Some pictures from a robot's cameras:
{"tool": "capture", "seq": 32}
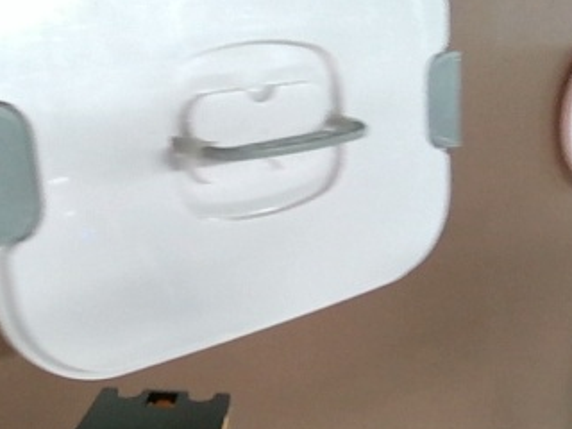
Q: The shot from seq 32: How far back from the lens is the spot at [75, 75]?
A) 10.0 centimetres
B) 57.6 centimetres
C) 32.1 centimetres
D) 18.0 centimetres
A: C) 32.1 centimetres
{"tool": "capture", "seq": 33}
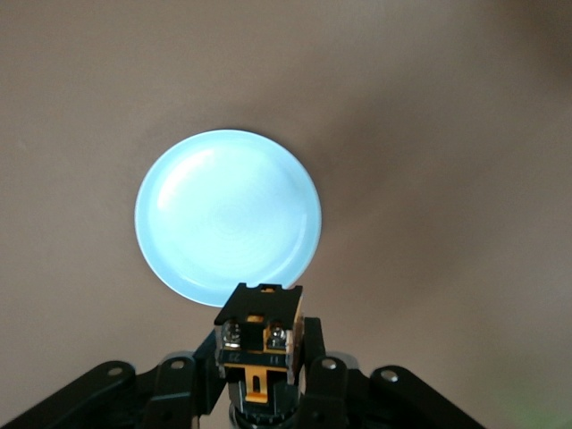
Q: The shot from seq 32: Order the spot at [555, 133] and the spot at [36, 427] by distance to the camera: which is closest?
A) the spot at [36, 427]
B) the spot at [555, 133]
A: A) the spot at [36, 427]
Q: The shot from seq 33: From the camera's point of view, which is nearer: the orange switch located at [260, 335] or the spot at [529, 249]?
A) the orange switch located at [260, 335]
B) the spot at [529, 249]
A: A) the orange switch located at [260, 335]
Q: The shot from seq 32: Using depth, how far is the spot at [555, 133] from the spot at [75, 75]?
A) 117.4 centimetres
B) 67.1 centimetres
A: B) 67.1 centimetres
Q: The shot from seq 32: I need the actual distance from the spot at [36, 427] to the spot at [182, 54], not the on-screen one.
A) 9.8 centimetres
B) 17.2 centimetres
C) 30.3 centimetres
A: C) 30.3 centimetres
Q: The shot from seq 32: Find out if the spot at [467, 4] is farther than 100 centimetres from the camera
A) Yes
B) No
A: B) No
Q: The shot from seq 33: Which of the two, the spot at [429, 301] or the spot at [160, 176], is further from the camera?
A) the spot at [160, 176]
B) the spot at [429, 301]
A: B) the spot at [429, 301]
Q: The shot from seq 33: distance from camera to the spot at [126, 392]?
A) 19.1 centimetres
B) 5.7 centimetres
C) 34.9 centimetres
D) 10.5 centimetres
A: D) 10.5 centimetres
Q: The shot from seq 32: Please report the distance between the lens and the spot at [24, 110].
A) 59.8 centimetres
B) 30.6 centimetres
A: B) 30.6 centimetres
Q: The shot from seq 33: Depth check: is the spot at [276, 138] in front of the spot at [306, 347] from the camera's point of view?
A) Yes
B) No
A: B) No
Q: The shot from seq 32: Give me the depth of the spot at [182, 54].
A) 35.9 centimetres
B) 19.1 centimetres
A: A) 35.9 centimetres
